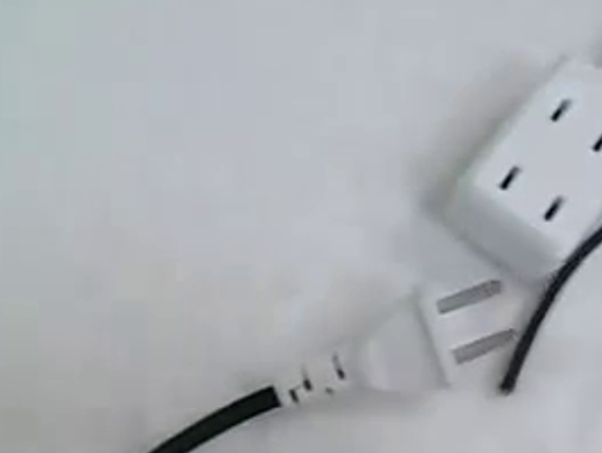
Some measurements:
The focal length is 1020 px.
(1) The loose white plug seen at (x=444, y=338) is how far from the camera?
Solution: 22.8 cm
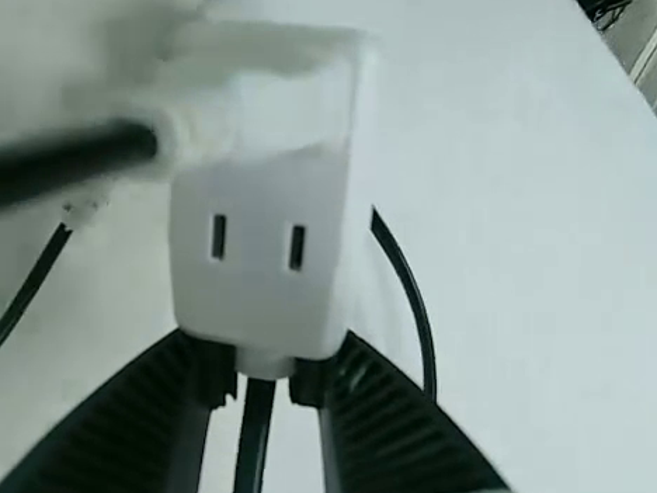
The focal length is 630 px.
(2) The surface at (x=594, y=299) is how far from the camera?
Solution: 23.5 cm
